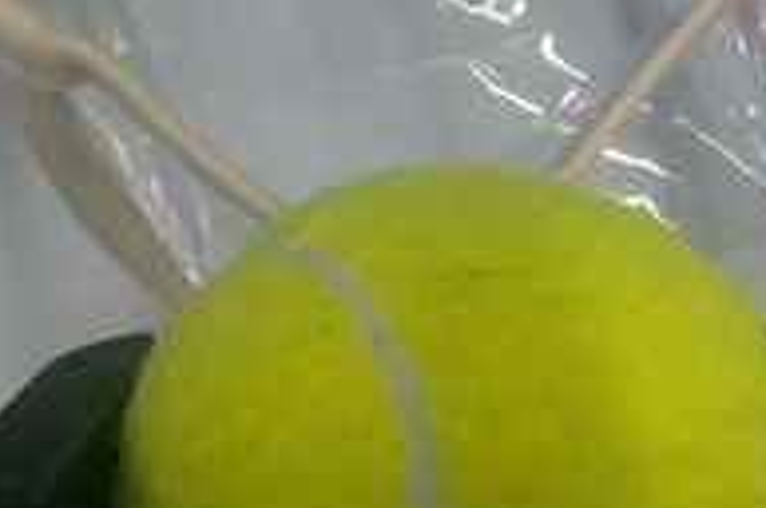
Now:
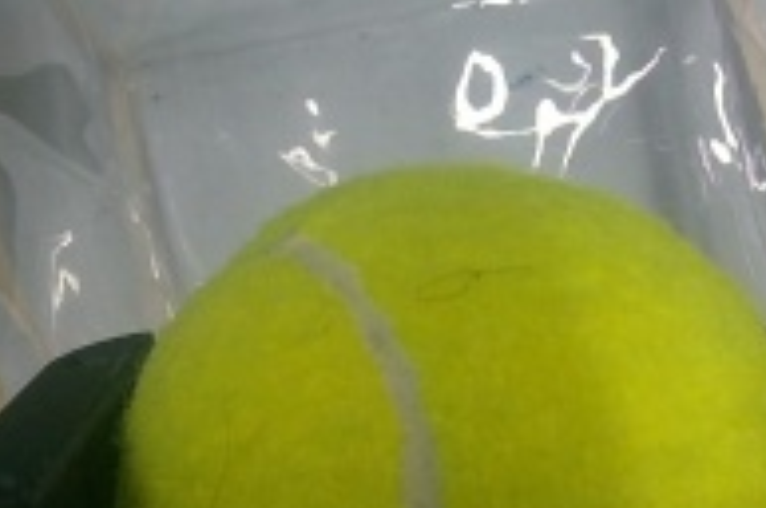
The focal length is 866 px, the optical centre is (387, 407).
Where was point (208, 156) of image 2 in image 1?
[178, 0]
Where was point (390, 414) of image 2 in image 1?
moved
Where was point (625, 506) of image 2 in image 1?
moved
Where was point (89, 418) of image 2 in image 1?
on the gripper
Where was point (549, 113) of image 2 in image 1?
out of view
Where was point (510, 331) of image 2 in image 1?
moved
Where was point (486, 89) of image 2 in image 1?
out of view
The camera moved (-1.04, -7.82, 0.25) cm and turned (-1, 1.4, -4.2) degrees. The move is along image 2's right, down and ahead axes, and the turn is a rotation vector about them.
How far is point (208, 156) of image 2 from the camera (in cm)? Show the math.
In image 1: (178, 0)
Lens distortion: small
Corrected for the turn = (178, 0) rotated by (1, -1.4, 4.2) degrees = (185, -36)
Shift in y = -36 - 156 = -192 px
Pixels from centre = -36 - 407 = -443 px
Depth = (focal length * move down - pixels from centre * move ahead) / shift = (866 * (-7.82) - (-443) * 0.25) / (-192) = (-6772.12 - (-110.75)) / (-192) = -6661.37 / (-192) = 34.7 cm
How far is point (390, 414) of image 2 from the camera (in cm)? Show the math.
In image 1: it moved, so can't triangulate
Depth by eye ≈ 7.0 cm
